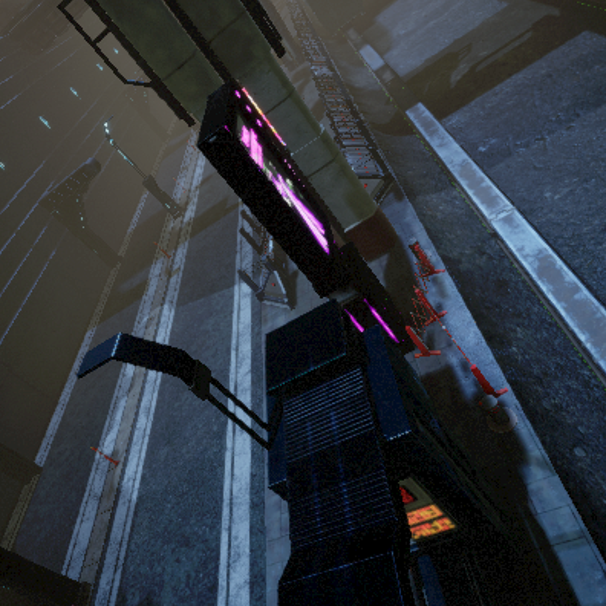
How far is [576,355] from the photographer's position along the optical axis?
966 centimetres

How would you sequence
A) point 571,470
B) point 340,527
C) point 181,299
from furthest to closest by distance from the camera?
point 181,299 → point 571,470 → point 340,527

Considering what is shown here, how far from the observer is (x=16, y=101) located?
2374 centimetres

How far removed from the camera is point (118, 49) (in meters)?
39.8

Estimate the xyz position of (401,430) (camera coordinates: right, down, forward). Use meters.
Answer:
(0.95, 1.26, 5.18)

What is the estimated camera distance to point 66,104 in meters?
28.4

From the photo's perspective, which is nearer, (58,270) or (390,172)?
(390,172)

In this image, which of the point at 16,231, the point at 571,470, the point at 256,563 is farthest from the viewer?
the point at 16,231

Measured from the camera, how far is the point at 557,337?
10.0 m

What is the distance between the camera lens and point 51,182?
23526 millimetres

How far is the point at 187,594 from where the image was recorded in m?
9.53

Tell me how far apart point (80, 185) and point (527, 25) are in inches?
771

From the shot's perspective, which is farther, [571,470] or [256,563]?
[256,563]

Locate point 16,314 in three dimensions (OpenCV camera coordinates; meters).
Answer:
(-11.32, 0.44, 18.04)

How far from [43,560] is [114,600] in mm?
3494

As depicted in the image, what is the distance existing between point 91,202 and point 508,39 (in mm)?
21174

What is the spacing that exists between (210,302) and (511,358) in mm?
9772

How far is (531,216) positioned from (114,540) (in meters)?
12.7

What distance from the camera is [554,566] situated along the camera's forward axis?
6913mm

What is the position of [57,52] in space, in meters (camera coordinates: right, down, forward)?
(-16.47, -16.79, 29.87)

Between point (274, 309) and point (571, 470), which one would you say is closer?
point (571, 470)

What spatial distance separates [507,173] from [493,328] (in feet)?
19.1

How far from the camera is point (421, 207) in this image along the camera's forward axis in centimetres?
1393
